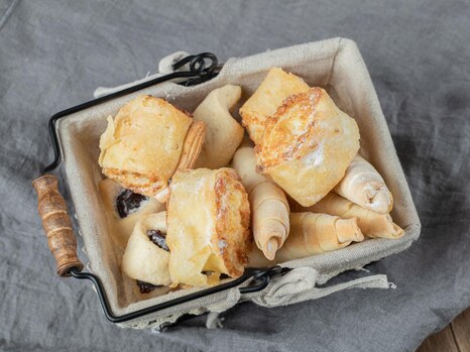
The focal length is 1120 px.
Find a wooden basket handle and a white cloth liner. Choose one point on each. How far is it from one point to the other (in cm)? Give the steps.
Wooden basket handle: pixel (56, 224), depth ≈ 79.5 cm
White cloth liner: pixel (248, 75), depth ≈ 85.9 cm
Gap across the image ≈ 17.5 cm
Depth gap = 85.9 - 79.5 = 6.4 cm
Distance = √(gap across the image² + depth gap²) = √(17.5² + 6.4²) = 18.6 cm
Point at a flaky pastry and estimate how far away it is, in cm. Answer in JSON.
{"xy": [308, 145], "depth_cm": 77.2}
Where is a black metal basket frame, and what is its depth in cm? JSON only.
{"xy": [190, 79], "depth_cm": 85.7}
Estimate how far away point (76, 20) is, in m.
0.994
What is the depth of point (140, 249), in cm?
79.4
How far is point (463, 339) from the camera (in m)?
0.966
